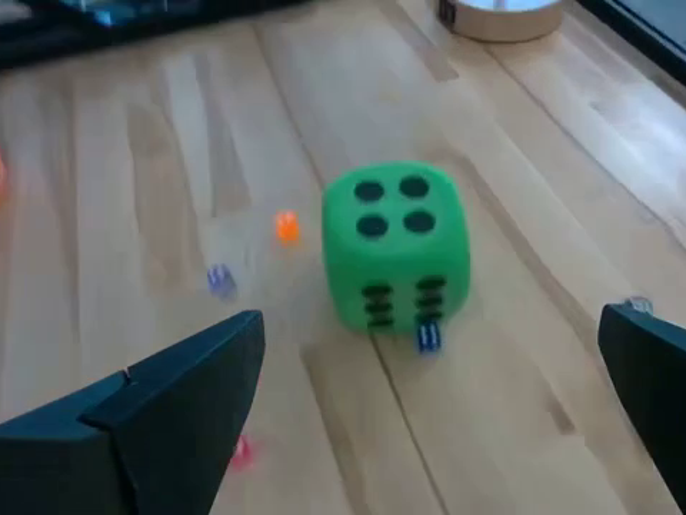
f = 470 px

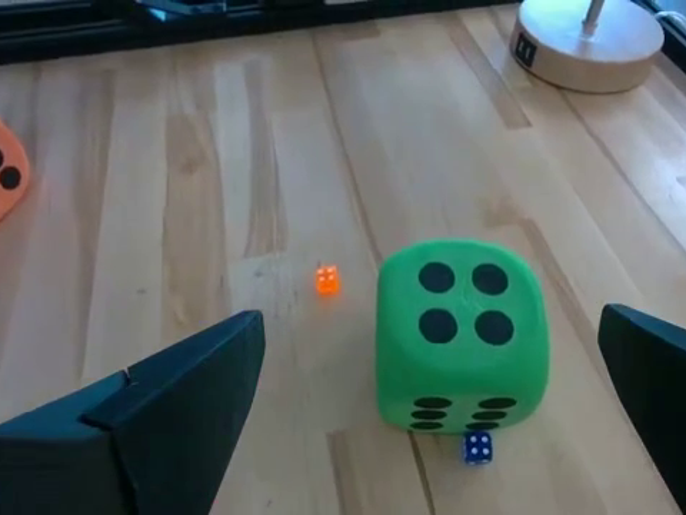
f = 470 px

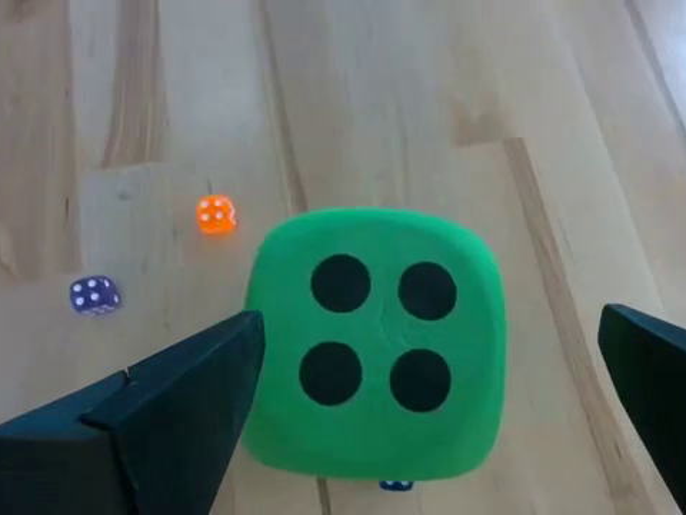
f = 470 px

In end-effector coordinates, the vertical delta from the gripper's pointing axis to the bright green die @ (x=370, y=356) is 1.7 cm down.
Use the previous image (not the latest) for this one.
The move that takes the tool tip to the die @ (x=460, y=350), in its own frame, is 1.6 cm to the right, 5.3 cm down and 7.7 cm forward.
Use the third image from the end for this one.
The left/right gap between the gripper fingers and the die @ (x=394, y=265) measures 1.3 cm to the left.
